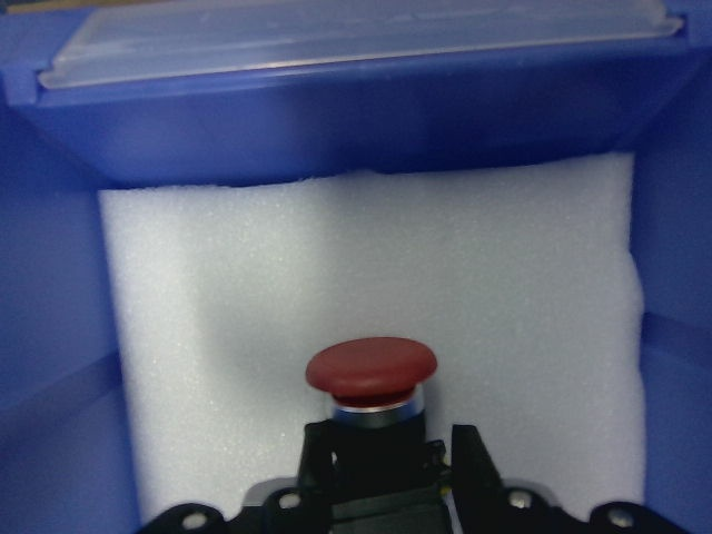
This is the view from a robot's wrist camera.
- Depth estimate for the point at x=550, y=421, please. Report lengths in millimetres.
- 171 mm
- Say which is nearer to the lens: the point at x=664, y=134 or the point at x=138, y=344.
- The point at x=664, y=134
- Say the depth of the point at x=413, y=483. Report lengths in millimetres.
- 122 mm
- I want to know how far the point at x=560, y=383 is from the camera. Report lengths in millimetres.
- 170 mm
